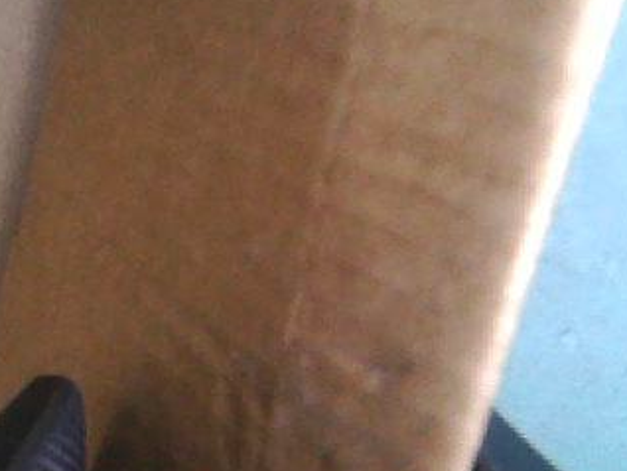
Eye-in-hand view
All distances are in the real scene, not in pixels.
Question: Checking: how far is the point at (434,357) from the point at (75,142)?
Answer: about 8.5 cm

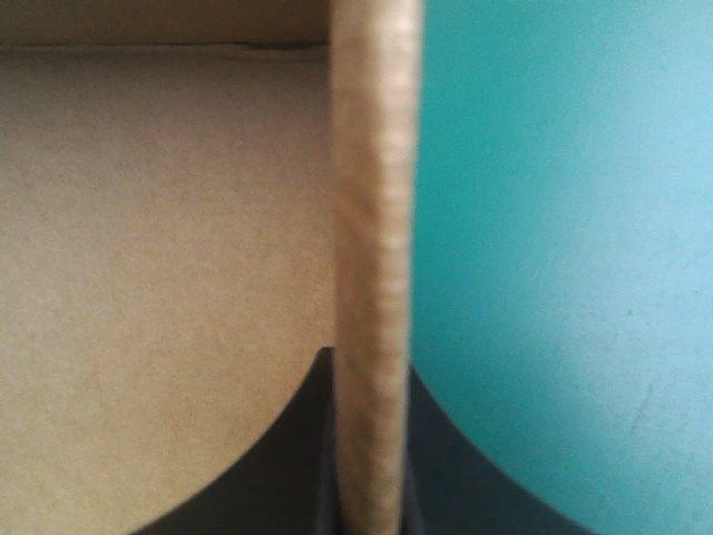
Question: Checking: how far is the point at (691,496) from the point at (586,254)?
Answer: about 12.4 cm

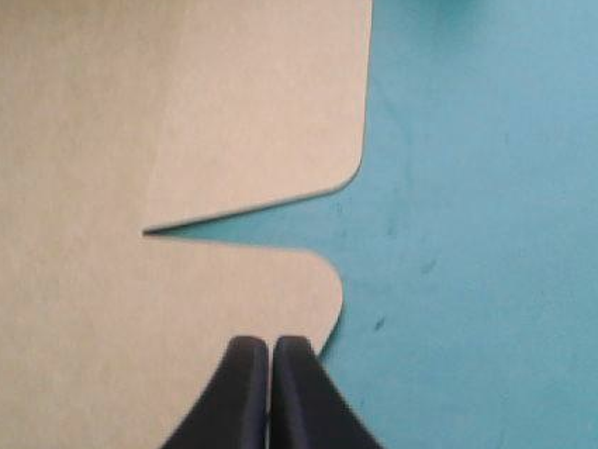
Question: Checking: how far is the point at (300,410) from the point at (367,34)?
Answer: about 27.9 cm

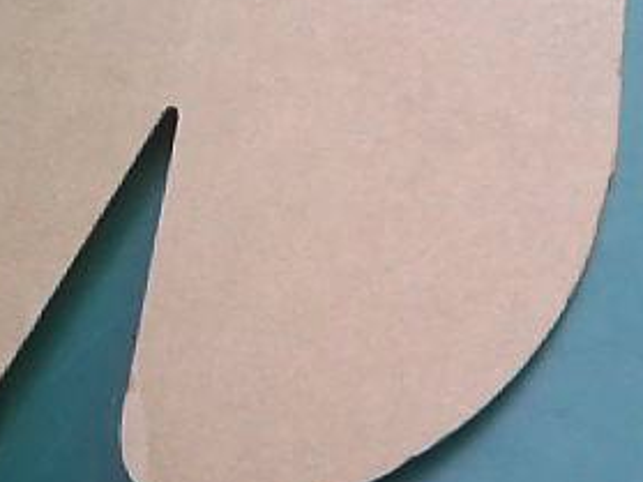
Question: Checking: how far is the point at (333,171) from the point at (494,351)?
Answer: about 5.3 cm

